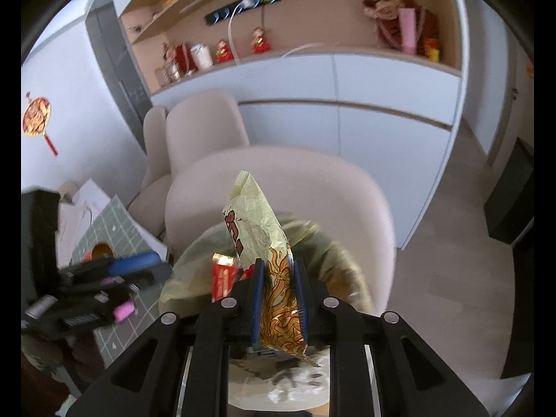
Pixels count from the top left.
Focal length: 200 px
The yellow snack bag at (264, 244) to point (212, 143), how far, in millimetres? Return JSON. {"estimate_mm": 759}
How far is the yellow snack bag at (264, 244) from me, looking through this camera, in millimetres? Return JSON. {"estimate_mm": 128}
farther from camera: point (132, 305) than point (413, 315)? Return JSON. {"estimate": false}
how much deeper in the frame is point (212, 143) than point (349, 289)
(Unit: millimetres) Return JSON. {"estimate_mm": 588}
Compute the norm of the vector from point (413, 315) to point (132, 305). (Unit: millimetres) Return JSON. {"estimate_mm": 1124}
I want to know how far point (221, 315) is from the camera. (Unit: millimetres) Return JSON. {"estimate_mm": 69}
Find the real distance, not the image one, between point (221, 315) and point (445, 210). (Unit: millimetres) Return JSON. {"estimate_mm": 1544}
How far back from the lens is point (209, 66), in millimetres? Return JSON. {"estimate_mm": 838}
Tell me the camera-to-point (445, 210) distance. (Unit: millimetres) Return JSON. {"estimate_mm": 1033}
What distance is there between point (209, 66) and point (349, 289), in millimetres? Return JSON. {"estimate_mm": 1228}
